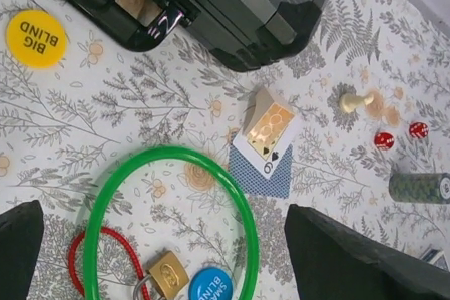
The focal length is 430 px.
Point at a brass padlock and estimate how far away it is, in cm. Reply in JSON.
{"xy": [167, 274], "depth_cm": 40.3}
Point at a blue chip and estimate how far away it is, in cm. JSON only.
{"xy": [211, 287], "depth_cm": 43.4}
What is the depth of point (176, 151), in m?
0.414
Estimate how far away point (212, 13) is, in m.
0.383
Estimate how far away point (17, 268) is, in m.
0.126
